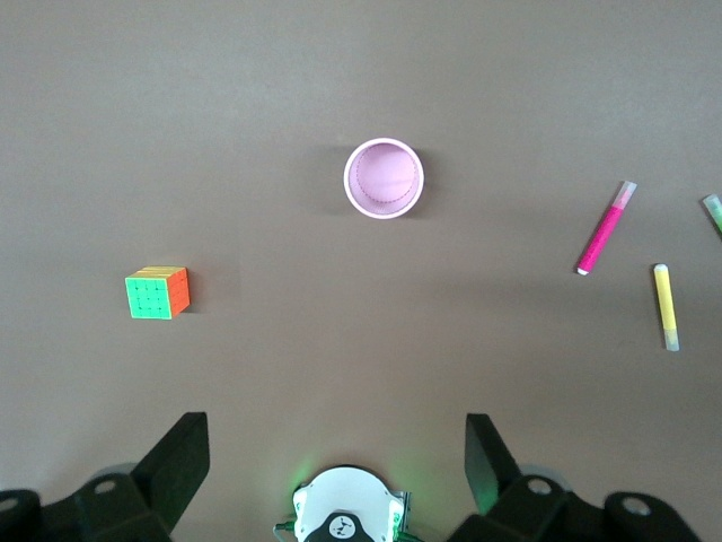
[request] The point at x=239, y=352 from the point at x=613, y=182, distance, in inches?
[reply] I get 23.1 inches.
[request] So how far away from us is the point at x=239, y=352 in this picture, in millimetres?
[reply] Roughly 682 millimetres.
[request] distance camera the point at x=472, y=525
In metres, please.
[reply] About 0.085 metres.
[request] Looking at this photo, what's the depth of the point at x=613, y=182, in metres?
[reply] I'd say 0.568 metres.
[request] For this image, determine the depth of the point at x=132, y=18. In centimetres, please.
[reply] About 55.2 centimetres.
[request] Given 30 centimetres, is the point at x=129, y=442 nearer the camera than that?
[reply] nope
